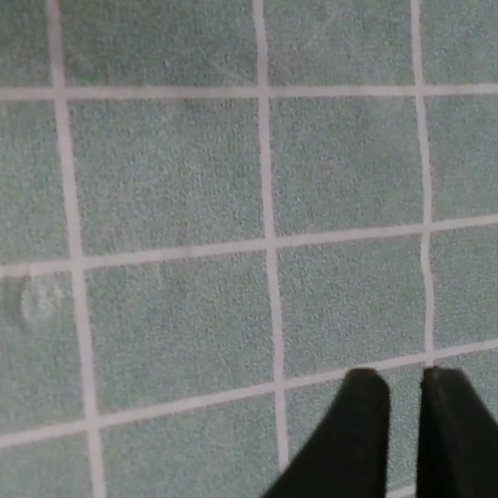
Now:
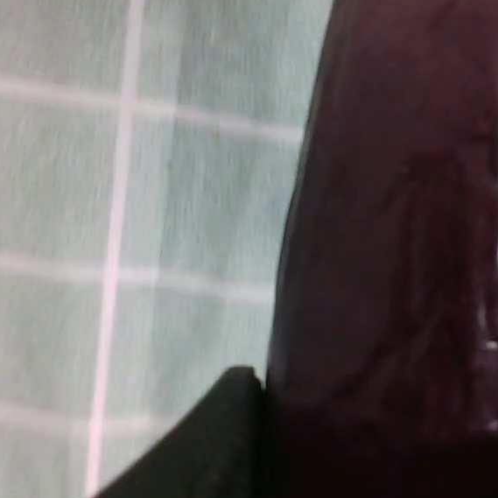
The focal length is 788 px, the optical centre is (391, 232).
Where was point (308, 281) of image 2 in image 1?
moved
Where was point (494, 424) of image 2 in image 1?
moved
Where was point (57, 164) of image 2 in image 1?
out of view
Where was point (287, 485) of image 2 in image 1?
moved
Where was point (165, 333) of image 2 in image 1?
out of view
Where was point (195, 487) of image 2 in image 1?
on the gripper
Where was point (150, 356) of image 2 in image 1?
out of view
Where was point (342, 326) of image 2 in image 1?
out of view
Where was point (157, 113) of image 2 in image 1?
out of view
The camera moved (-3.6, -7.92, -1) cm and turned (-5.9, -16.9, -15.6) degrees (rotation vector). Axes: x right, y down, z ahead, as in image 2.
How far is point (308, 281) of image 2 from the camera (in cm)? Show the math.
Same point in image 1: it moved, so can't triangulate
Depth by eye ~ 9.1 cm
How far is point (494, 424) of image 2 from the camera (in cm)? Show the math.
Same point in image 1: it moved, so can't triangulate
Depth by eye ~ 8.9 cm
